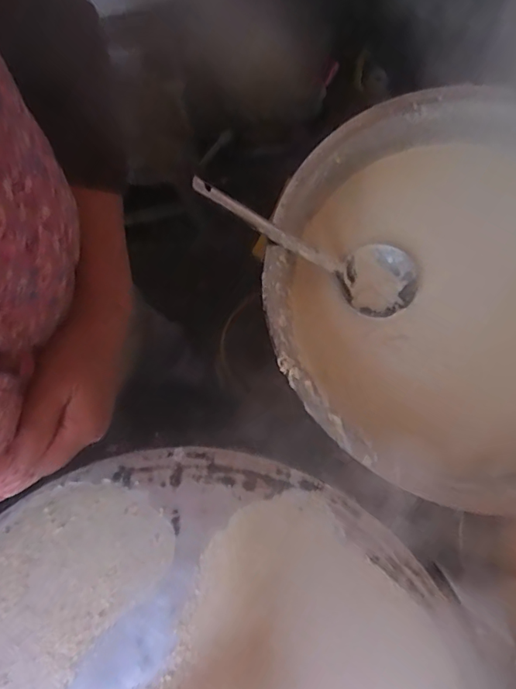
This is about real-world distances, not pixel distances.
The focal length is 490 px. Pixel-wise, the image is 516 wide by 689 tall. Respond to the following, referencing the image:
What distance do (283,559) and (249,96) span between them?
87.1 centimetres

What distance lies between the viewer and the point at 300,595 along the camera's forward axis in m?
0.50

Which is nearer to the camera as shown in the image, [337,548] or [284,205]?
[337,548]

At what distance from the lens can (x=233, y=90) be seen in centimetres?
99.5

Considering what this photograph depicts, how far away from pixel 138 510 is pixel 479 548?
560 millimetres

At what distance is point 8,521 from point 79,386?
0.32m

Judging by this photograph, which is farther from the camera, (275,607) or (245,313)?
(245,313)

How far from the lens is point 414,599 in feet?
1.64

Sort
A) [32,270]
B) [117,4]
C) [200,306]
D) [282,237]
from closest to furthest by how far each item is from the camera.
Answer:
[32,270]
[282,237]
[117,4]
[200,306]

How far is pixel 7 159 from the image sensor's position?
0.23m

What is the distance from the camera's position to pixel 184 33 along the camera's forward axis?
0.96 m

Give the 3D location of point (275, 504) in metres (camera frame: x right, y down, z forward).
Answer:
(0.019, 0.172, 0.527)

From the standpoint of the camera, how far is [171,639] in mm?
493

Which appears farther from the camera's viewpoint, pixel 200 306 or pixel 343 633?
pixel 200 306

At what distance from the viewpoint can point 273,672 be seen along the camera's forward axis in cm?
48.4

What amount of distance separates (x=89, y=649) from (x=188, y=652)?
10.0cm

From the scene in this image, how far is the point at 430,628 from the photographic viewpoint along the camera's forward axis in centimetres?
49.3

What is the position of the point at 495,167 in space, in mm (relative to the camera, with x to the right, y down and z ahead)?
(364, -270, 750)

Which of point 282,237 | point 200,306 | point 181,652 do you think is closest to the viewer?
point 181,652

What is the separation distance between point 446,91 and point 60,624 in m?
0.80

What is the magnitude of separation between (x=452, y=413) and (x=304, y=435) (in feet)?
1.81

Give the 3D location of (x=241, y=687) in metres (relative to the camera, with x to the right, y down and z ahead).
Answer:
(-0.016, 0.335, 0.478)

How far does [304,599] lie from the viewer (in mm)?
504
